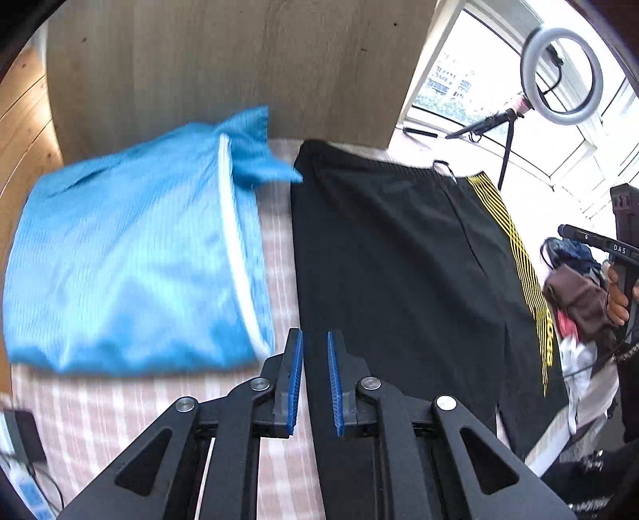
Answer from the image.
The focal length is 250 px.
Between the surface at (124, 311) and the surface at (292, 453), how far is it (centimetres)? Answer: I'd say 17.8 centimetres.
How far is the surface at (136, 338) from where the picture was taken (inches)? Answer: Its depth is about 5.7 inches.
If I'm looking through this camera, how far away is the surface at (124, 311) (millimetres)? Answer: The surface at (124, 311) sits about 146 millimetres away.
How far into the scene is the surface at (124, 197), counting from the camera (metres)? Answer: Approximately 0.181 metres.
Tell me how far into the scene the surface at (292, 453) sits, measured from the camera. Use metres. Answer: 0.166 metres from the camera.
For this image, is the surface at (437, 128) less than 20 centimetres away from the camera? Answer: no
